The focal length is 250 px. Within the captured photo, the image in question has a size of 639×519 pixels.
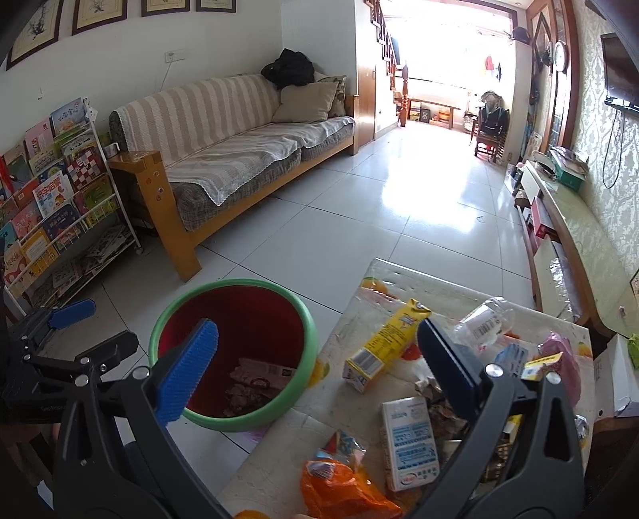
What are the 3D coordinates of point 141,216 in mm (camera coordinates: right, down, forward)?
(-1084, -207, 1216)

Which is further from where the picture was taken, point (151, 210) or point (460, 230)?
point (460, 230)

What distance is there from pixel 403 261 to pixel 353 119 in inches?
56.55

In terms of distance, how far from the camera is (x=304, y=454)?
8.14 inches

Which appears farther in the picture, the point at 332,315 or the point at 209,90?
the point at 209,90

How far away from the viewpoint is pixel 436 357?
0.281ft

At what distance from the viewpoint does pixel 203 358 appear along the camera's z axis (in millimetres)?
91

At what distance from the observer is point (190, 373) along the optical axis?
7.9 cm

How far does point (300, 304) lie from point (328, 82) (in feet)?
6.636

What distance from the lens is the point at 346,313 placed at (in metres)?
0.362

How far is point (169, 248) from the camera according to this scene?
88.8 cm

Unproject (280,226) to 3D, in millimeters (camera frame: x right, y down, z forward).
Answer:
(-202, -131, 1320)

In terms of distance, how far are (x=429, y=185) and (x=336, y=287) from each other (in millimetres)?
1266

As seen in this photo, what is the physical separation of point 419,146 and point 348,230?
1.938 meters

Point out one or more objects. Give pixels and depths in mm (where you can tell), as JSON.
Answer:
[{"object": "white-blue carton", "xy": [411, 439], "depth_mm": 184}, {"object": "book rack", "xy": [52, 192]}, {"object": "yellow carton", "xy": [383, 343], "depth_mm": 260}, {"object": "long TV cabinet", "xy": [579, 240]}, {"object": "low table", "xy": [324, 403], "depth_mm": 258}, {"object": "orange bag", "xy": [340, 491]}]

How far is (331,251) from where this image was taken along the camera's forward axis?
1152 millimetres

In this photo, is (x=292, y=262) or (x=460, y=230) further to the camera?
(x=460, y=230)

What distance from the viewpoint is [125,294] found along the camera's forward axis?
93.8 centimetres
